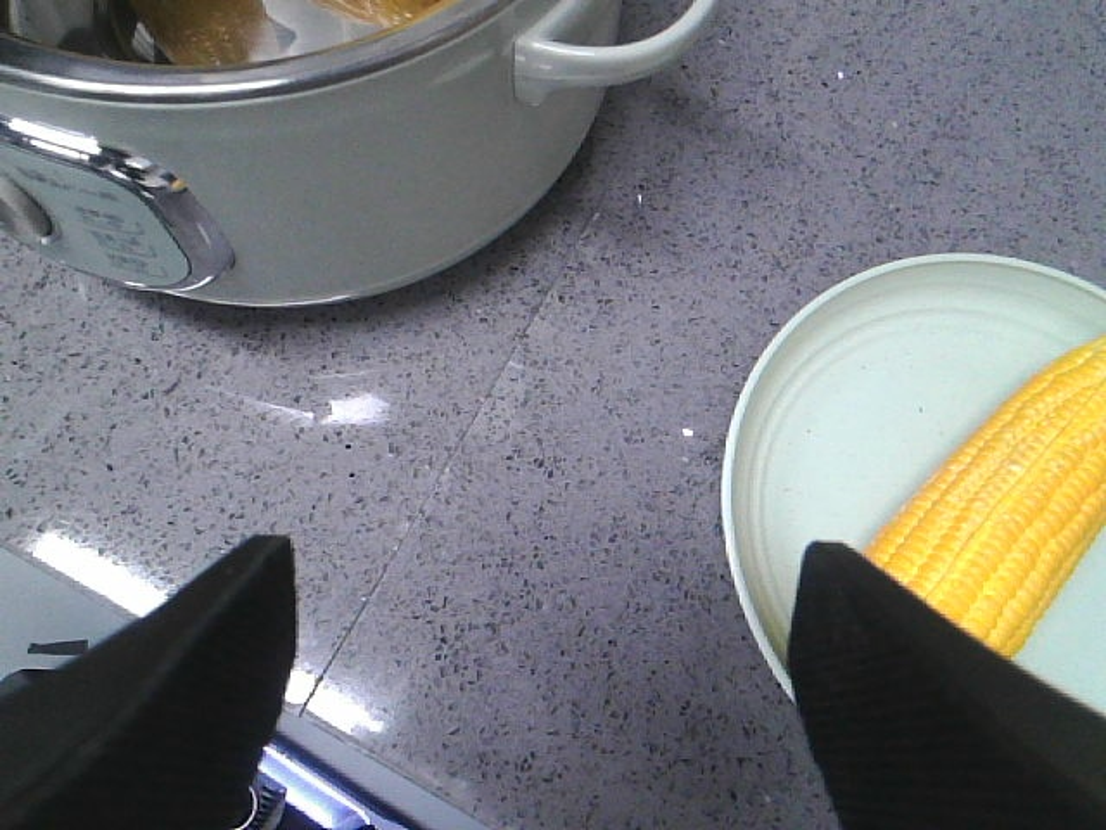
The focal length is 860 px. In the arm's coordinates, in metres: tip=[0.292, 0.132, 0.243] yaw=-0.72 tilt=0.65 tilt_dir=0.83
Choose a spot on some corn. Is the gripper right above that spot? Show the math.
Corn: pixel (999, 526)
Going straight down, the gripper lands at: (527, 625)
Offset right in the picture ~ 0.147 m
Offset up in the picture ~ 0.031 m
Picture right, in the arm's axes = (cos(yaw), sin(yaw)) = (cos(-0.72), sin(-0.72)) = (0.752, -0.659)
Picture up, in the arm's axes = (-sin(yaw), cos(yaw)) = (0.659, 0.752)
Move = offset right * picture right + offset up * picture up = 0.147 * (0.752, -0.659) + 0.031 * (0.659, 0.752) = (0.131, -0.074) m
Goal = tip + move = (0.292, 0.132) + (0.131, -0.074) = (0.423, 0.058) m
Length of the move = sqrt(0.131**2 + (-0.074)**2) = 0.150 m
Lined up (within 0.02 m)? 0.150 >= 0.02, so no
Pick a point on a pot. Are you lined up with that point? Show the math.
Pot: pixel (332, 173)
Going straight down, the gripper lands at: (527, 625)
Offset right in the picture ~ -0.056 m
Offset up in the picture ~ 0.113 m
Picture right, in the arm's axes = (cos(yaw), sin(yaw)) = (cos(-0.72), sin(-0.72)) = (0.752, -0.659)
Picture up, in the arm's axes = (-sin(yaw), cos(yaw)) = (0.659, 0.752)
Move = offset right * picture right + offset up * picture up = -0.056 * (0.752, -0.659) + 0.113 * (0.659, 0.752) = (0.032, 0.122) m
Goal = tip + move = (0.292, 0.132) + (0.032, 0.122) = (0.324, 0.254) m
Length of the move = sqrt(0.032**2 + 0.122**2) = 0.126 m
Lined up (within 0.02 m)? 0.126 >= 0.02, so no
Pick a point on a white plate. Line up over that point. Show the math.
White plate: pixel (882, 376)
Going straight down, the gripper lands at: (527, 625)
Offset right in the picture ~ 0.131 m
Offset up in the picture ~ 0.092 m
Picture right, in the arm's axes = (cos(yaw), sin(yaw)) = (cos(-0.72), sin(-0.72)) = (0.752, -0.659)
Picture up, in the arm's axes = (-sin(yaw), cos(yaw)) = (0.659, 0.752)
Move = offset right * picture right + offset up * picture up = 0.131 * (0.752, -0.659) + 0.092 * (0.659, 0.752) = (0.159, -0.017) m
Goal = tip + move = (0.292, 0.132) + (0.159, -0.017) = (0.451, 0.115) m
Length of the move = sqrt(0.159**2 + (-0.017)**2) = 0.160 m
Lined up before the move (within 0.02 m)? 0.160 >= 0.02, so no
